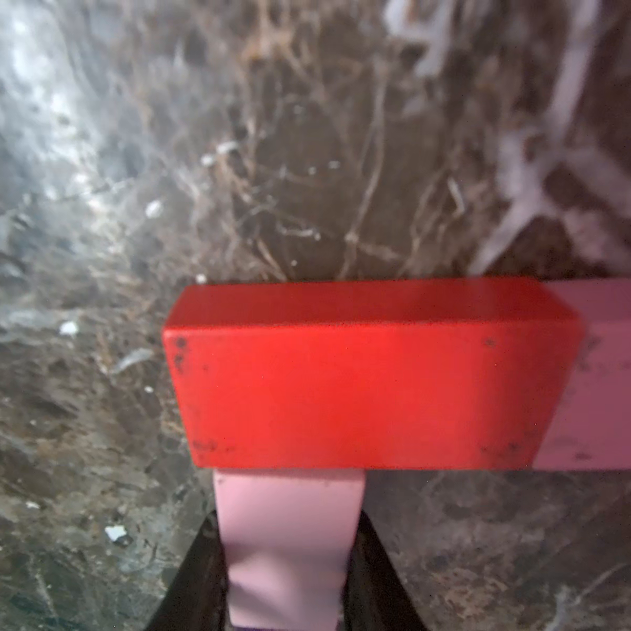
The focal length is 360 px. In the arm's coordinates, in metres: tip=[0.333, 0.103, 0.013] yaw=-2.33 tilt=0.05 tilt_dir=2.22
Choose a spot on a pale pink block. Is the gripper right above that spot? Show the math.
Pale pink block: at (289, 574)
Where the gripper would land: (283, 526)
Gap right in the picture ≈ 0.002 m
Gap up in the picture ≈ 0.004 m
Picture right, in the arm's axes = (cos(yaw), sin(yaw)) = (cos(-2.33), sin(-2.33)) = (-0.688, -0.725)
Picture up, in the arm's axes = (-sin(yaw), cos(yaw)) = (0.725, -0.688)
Move = gap right · picture right + gap up · picture up = 0.002 · (-0.688, -0.725) + 0.004 · (0.725, -0.688) = (0.002, -0.004) m
Goal = tip + move = (0.333, 0.103) + (0.002, -0.004) = (0.335, 0.099) m
Distance to move = √(0.002² + (-0.004)²) = 0.004 m
Lined up (within 0.02 m)? 0.004 < 0.02, so yes
